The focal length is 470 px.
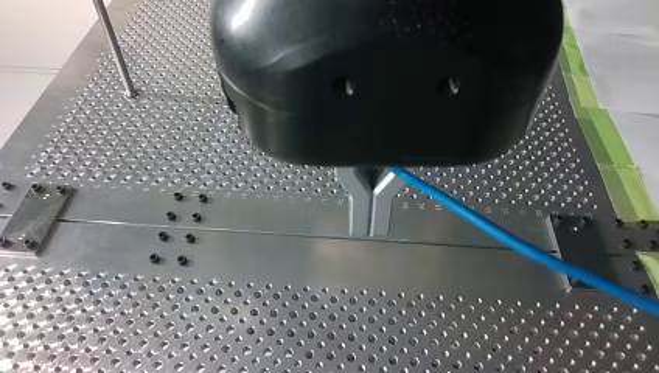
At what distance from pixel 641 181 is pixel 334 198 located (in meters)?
0.395

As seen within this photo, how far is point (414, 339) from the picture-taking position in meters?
0.466

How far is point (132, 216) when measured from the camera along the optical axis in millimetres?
556

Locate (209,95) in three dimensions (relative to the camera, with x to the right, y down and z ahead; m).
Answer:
(-0.188, -0.158, 0.707)

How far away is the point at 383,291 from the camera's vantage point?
1.636 feet

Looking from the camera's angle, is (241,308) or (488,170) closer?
(241,308)

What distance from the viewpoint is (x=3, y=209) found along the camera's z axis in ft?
1.831

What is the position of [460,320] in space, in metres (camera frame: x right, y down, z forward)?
(0.127, 0.121, 0.478)

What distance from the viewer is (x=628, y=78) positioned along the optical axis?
764 mm

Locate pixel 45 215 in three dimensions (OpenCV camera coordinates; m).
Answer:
(-0.335, 0.016, 0.549)

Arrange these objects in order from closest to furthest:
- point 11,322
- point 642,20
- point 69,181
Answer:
point 11,322
point 69,181
point 642,20

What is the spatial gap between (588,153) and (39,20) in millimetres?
1804

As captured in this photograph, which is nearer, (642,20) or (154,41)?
(154,41)

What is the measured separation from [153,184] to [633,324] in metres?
0.560

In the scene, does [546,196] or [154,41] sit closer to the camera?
[546,196]

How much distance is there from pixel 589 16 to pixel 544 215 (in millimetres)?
532

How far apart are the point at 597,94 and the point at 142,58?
71.9cm

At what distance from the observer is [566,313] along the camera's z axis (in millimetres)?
486

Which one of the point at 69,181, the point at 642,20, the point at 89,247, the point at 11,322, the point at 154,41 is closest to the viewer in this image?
the point at 11,322

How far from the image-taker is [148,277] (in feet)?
1.651

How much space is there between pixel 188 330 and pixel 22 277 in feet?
0.634

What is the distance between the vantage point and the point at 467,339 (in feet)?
1.526

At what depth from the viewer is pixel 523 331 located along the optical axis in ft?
1.547
